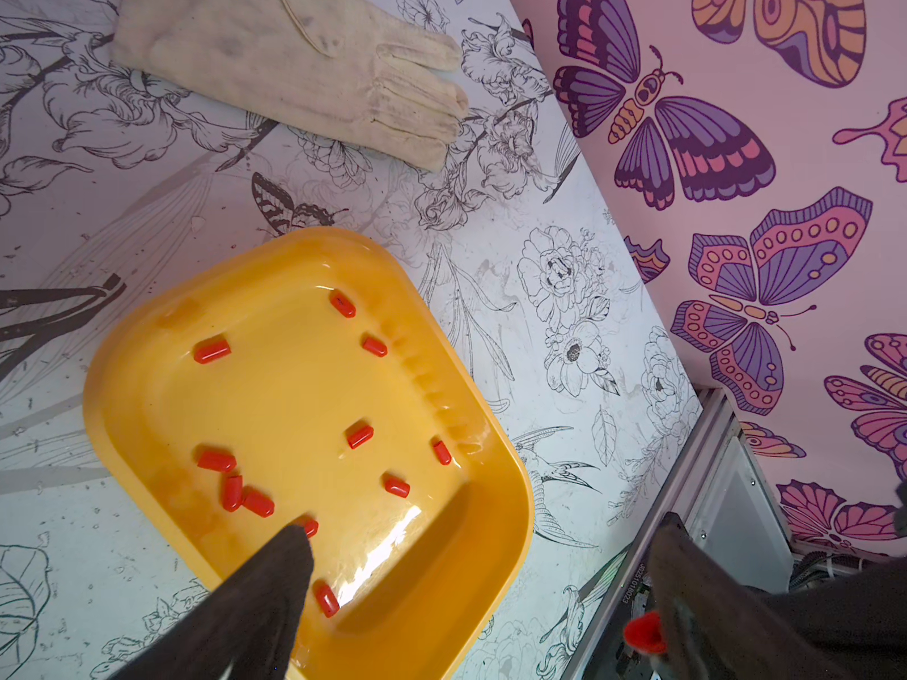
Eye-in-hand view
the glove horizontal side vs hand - Left
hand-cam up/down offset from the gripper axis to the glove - Up by 5.1 inches
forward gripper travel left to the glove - 11.7 inches
